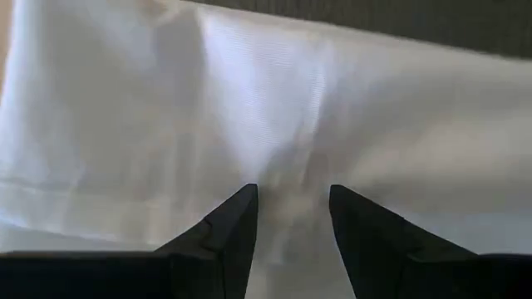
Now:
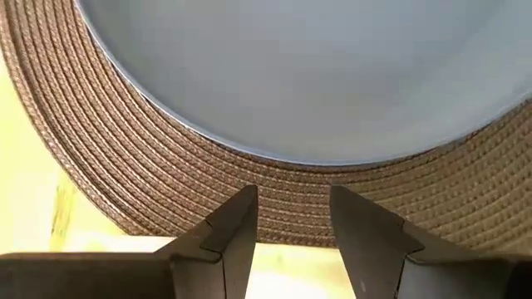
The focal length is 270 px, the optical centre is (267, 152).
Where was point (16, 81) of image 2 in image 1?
out of view
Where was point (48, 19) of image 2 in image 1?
out of view
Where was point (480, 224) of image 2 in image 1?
out of view
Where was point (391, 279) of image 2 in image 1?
on the gripper
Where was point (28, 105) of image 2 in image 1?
out of view
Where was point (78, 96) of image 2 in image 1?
out of view
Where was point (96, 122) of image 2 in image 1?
out of view
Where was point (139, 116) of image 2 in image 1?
out of view
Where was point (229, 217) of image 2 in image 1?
on the gripper
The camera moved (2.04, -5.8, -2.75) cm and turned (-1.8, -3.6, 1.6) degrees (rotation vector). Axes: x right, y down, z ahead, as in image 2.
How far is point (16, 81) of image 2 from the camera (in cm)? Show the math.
In image 1: out of view, so can't triangulate
Estimated depth ≈ 15.4 cm
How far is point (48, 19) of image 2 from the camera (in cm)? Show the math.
In image 1: out of view, so can't triangulate
Estimated depth ≈ 15.2 cm
